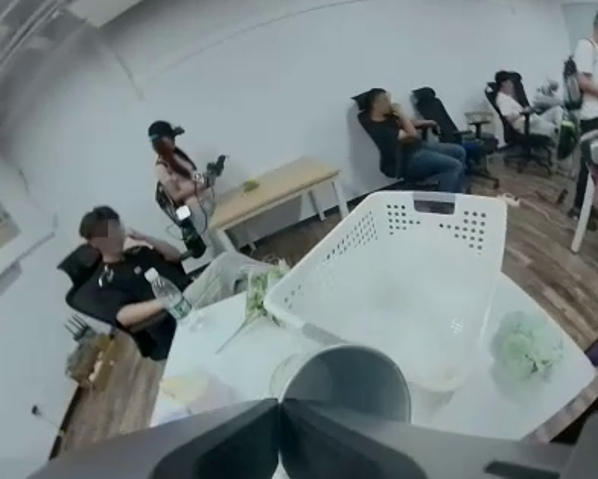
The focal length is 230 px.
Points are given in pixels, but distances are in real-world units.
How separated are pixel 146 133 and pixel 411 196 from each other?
2503 mm

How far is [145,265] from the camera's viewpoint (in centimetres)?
115.1

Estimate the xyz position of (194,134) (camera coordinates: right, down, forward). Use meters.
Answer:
(-1.004, -1.081, 2.124)

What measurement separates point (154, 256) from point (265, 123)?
5.585 feet

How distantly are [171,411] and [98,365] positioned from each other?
230.9 centimetres

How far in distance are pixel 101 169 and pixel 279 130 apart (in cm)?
190.6

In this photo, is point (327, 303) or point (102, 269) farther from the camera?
point (102, 269)

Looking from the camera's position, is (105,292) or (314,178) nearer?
(105,292)

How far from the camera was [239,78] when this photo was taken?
2025mm

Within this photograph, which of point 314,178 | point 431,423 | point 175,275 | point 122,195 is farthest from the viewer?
point 122,195

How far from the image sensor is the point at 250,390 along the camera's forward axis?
0.406m

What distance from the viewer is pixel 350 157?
2.589m

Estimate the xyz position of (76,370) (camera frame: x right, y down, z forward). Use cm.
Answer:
(-224.0, 121.5, 143.7)

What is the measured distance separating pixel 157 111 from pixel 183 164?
31.43 inches

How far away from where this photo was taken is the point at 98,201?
2.043 metres

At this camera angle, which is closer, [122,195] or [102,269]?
[102,269]

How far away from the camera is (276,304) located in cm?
31.2

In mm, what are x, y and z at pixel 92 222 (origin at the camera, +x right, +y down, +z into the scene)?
(-1063, -140, 943)

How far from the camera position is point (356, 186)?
2.746 metres

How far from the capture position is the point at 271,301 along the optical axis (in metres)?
0.308

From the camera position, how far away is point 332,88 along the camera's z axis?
224.6 centimetres

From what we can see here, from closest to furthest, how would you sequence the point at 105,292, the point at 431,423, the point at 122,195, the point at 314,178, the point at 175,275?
the point at 431,423, the point at 105,292, the point at 175,275, the point at 314,178, the point at 122,195

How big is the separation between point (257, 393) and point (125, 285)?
102.7 cm
